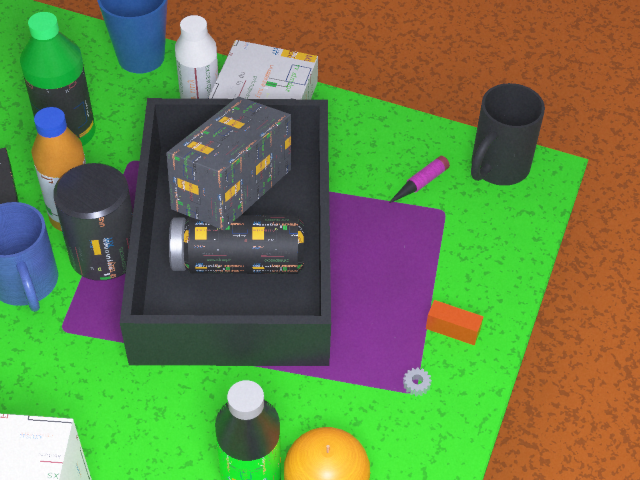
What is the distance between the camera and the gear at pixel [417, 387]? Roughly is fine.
The photo places the gear at pixel [417, 387] at a depth of 1.12 m.
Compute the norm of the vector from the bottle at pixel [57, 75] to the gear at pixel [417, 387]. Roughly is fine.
Measured point to point, the bottle at pixel [57, 75] and the gear at pixel [417, 387] are 0.51 m apart.
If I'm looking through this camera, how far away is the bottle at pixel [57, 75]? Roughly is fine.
The photo places the bottle at pixel [57, 75] at a depth of 1.22 m.
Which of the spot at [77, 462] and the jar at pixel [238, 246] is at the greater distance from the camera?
Depth comparison of the spot at [77, 462] and the jar at pixel [238, 246]: the farther is the jar at pixel [238, 246].
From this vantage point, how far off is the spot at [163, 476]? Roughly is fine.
Measured from the camera, the spot at [163, 476] is 1.06 m away.
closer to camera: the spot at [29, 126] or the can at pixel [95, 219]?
Measured from the camera, the closer of the spot at [29, 126] and the can at pixel [95, 219] is the can at pixel [95, 219].
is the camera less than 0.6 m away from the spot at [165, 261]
no
